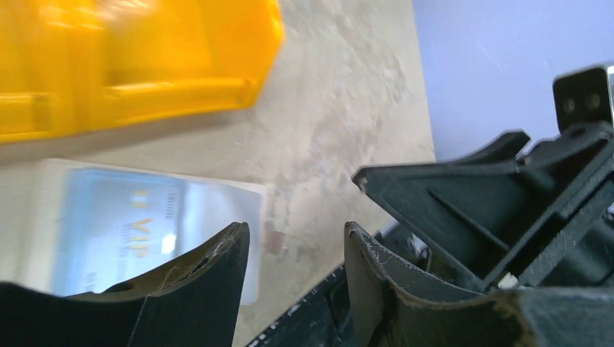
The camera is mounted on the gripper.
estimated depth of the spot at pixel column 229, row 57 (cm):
23.9
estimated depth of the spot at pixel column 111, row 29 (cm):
20.2
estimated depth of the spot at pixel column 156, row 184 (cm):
22.5
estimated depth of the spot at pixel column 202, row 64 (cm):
24.7
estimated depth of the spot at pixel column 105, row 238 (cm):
20.2
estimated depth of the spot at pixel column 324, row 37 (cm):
35.6
